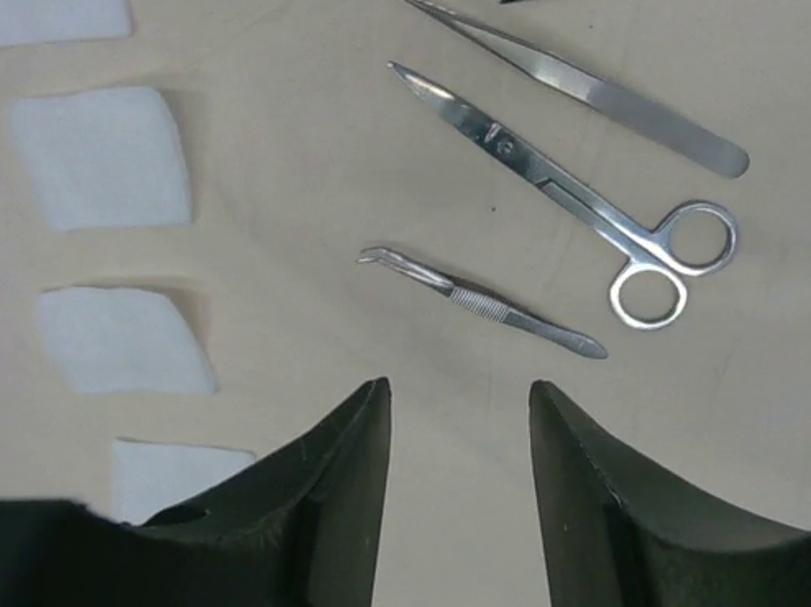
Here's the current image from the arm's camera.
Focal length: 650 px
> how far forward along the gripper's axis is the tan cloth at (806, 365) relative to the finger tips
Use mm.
62
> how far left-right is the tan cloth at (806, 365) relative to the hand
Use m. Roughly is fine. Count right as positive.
+0.13
